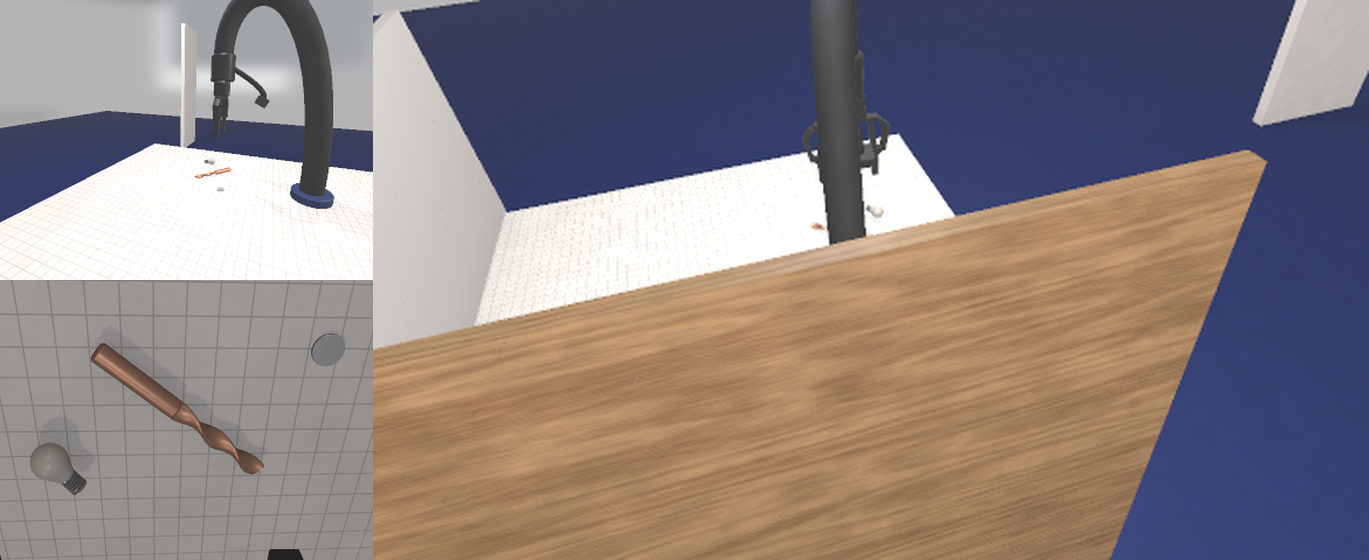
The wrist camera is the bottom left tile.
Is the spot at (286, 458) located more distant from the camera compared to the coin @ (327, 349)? Yes
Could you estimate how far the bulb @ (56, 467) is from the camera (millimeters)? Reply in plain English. From the lens, the bulb @ (56, 467) is about 221 millimeters away.
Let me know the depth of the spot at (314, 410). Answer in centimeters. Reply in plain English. The estimated depth of the spot at (314, 410) from the camera is 24.2 centimeters.
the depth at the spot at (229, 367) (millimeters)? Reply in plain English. In this image, the depth of the spot at (229, 367) is roughly 223 millimeters.
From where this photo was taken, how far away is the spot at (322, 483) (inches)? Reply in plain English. The range from the camera to the spot at (322, 483) is 10.6 inches.
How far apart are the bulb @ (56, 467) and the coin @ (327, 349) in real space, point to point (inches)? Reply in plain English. The distance of the bulb @ (56, 467) from the coin @ (327, 349) is about 6.7 inches.
